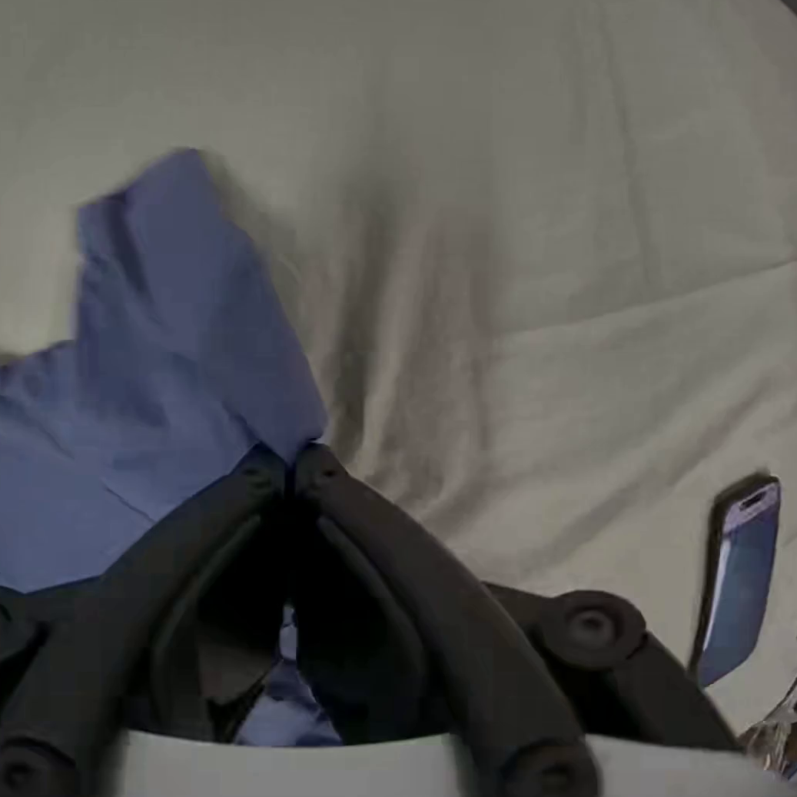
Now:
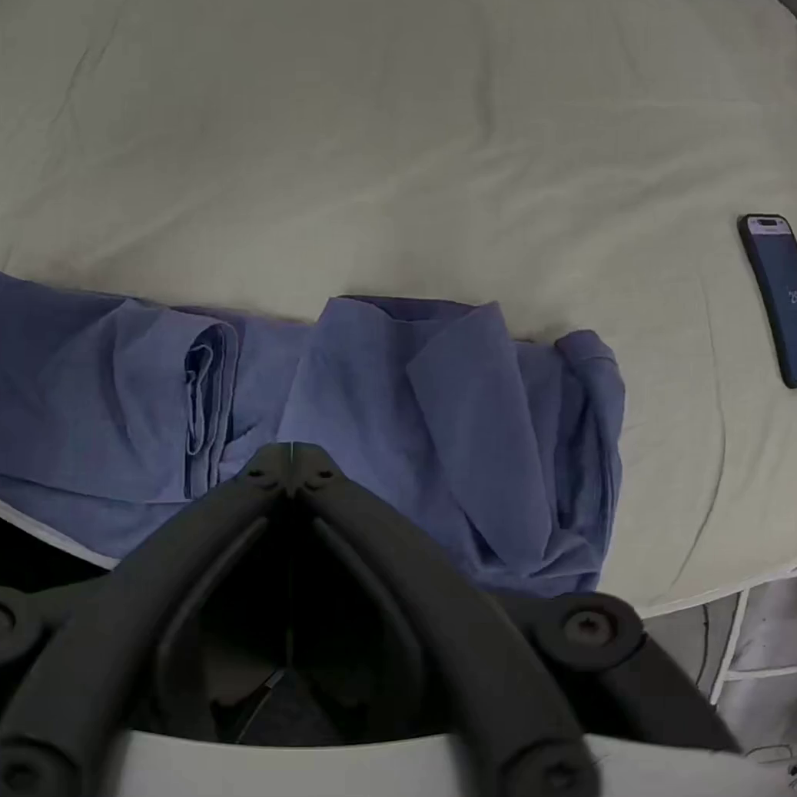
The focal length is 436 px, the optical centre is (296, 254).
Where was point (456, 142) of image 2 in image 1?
hidden
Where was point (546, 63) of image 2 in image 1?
[492, 236]
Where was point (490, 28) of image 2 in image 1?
[400, 140]
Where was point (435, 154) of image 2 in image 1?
hidden
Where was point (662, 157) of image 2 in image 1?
[644, 439]
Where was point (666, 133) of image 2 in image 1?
[664, 379]
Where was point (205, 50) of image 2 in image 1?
out of view
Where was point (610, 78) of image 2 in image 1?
[600, 258]
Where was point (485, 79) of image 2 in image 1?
[365, 297]
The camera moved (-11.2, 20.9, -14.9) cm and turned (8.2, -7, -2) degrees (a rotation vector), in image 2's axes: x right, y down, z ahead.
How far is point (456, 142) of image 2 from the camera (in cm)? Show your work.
In image 1: hidden, so can't triangulate
Estimated depth ≈ 31.8 cm
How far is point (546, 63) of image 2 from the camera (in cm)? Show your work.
In image 1: (492, 236)
Lens distortion: too large to triangulate
Estimated depth ≈ 35.2 cm
